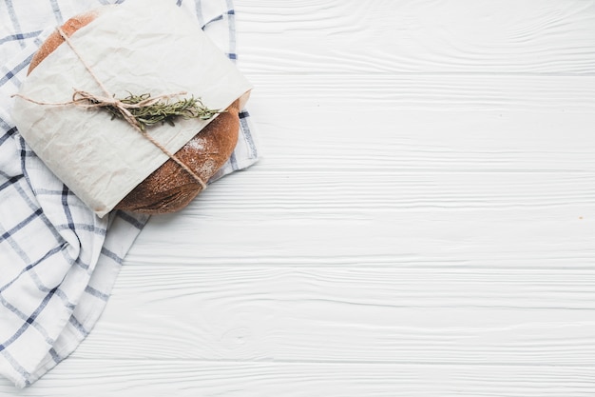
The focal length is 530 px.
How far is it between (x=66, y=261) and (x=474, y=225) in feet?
2.25

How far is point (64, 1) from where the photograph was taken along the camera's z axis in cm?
89

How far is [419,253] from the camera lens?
0.92m

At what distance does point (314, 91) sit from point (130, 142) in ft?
1.12

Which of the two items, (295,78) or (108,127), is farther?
(295,78)

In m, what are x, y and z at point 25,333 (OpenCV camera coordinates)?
(-0.43, 0.21, 0.84)

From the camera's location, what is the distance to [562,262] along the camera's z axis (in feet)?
3.04

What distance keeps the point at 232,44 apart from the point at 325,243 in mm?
388

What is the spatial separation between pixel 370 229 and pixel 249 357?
30 centimetres

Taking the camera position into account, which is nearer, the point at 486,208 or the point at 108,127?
the point at 108,127

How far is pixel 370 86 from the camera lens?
948 mm

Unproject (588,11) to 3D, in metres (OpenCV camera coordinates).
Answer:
(0.53, -0.34, 0.97)

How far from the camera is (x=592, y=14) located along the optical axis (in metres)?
0.97

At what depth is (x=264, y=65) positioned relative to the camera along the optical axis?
0.95 metres

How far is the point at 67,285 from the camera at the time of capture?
0.86m

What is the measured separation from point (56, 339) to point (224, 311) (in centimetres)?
27

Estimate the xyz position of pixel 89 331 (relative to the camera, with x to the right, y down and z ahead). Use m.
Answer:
(-0.35, 0.22, 0.88)

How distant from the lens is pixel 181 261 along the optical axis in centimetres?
90

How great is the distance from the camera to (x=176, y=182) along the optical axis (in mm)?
788

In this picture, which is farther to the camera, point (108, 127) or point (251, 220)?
point (251, 220)

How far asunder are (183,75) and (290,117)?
0.22 metres
